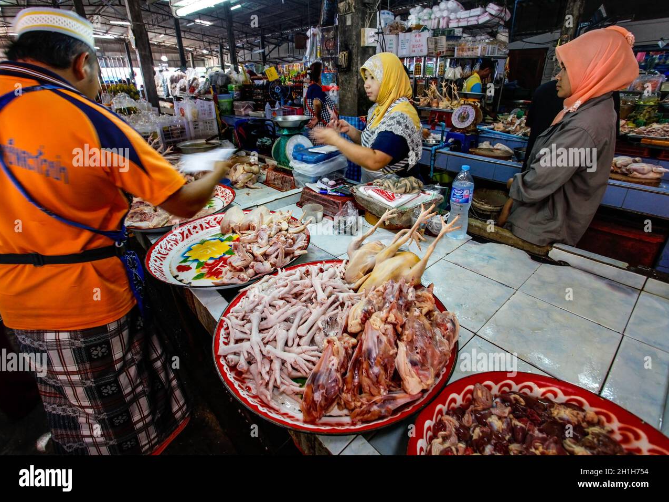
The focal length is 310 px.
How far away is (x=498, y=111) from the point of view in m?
8.68

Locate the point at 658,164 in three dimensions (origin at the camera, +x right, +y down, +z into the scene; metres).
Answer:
(5.18, -1.38, 4.95)

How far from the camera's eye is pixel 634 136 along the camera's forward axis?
17.2 ft

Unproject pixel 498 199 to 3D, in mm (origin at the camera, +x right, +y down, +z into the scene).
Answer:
(2633, -822, 4979)

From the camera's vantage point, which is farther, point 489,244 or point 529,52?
point 529,52

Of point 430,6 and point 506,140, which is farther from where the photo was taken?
point 430,6

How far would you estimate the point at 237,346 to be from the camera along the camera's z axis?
147 centimetres

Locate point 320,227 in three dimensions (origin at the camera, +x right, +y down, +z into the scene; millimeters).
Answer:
(-121, -211, 2742)

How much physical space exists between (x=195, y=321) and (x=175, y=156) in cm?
220

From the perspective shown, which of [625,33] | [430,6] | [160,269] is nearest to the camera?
[160,269]

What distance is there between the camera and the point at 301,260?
2298 mm

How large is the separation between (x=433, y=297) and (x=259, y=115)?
21.6ft

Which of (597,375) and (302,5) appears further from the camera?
(302,5)

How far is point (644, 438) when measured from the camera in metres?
0.98

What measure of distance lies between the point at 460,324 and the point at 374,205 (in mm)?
1142

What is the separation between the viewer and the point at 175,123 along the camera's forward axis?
4436 millimetres

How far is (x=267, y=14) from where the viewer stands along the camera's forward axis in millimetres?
21632

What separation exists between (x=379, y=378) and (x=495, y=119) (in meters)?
8.40

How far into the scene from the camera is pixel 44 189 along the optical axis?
4.09 ft

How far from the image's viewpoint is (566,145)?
2.49 metres

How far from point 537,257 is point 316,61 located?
587 cm

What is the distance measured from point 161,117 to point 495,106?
25.4 ft
